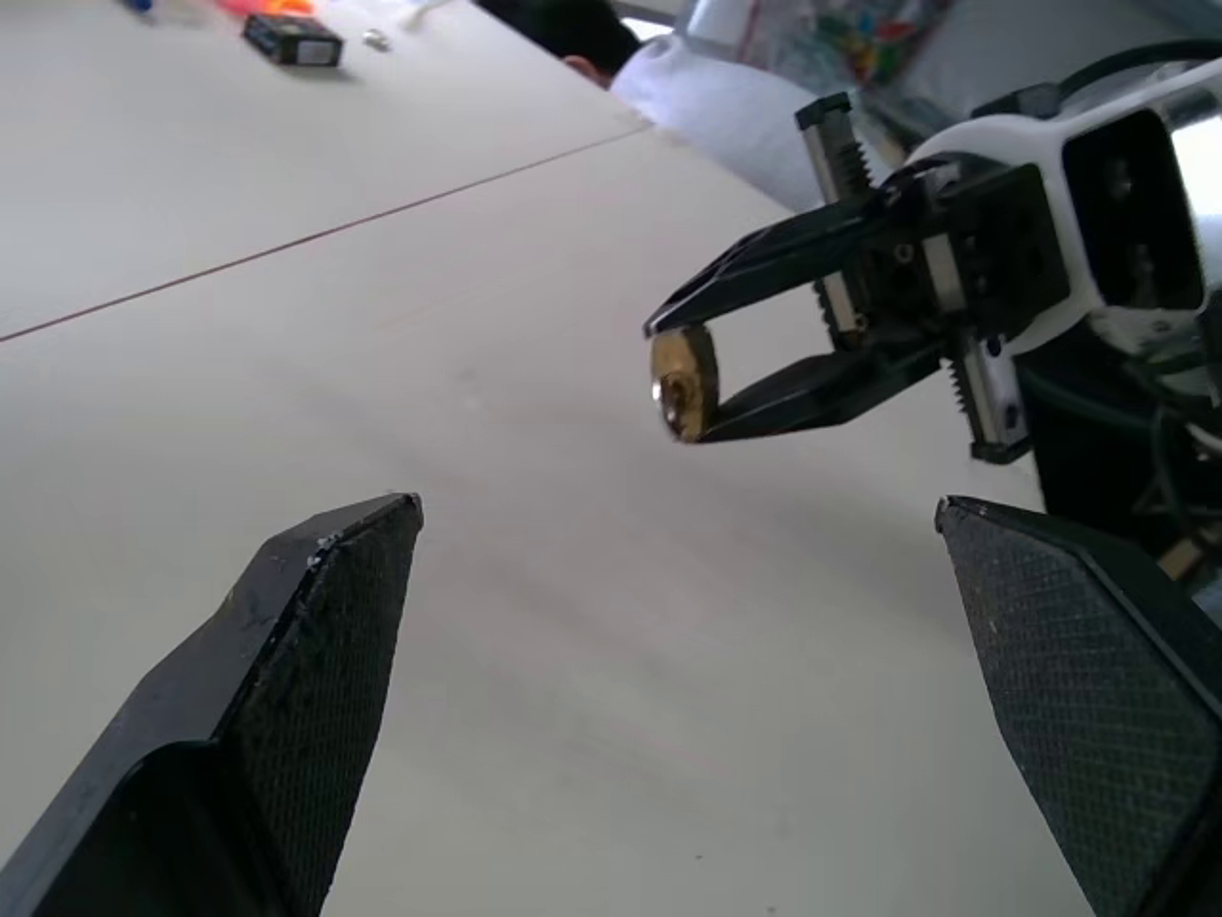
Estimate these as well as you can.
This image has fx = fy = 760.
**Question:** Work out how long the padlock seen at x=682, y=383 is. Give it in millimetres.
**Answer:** 26 mm

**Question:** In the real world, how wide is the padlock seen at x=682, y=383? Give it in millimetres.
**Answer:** 15 mm

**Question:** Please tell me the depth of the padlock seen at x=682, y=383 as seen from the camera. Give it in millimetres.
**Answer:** 168 mm

